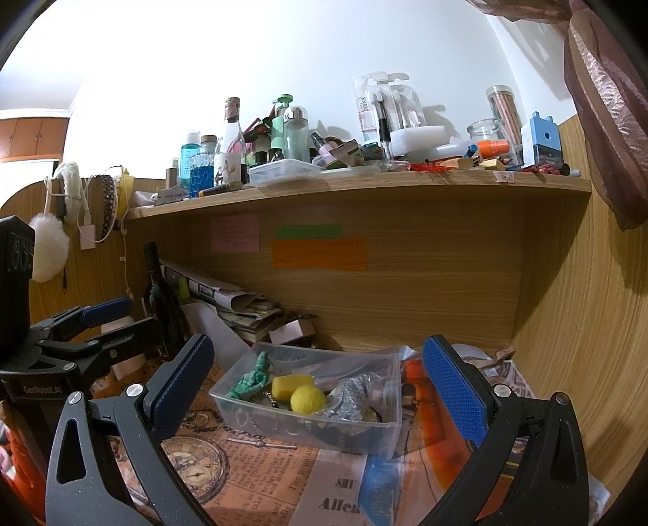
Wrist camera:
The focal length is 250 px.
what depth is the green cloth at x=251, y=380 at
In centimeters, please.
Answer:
33.6 centimeters
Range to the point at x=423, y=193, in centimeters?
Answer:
29.0 centimeters
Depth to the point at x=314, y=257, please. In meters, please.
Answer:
0.513 meters
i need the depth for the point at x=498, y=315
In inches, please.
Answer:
15.6 inches
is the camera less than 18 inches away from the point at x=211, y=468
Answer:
yes
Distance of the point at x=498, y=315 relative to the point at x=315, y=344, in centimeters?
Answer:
38.1 centimeters
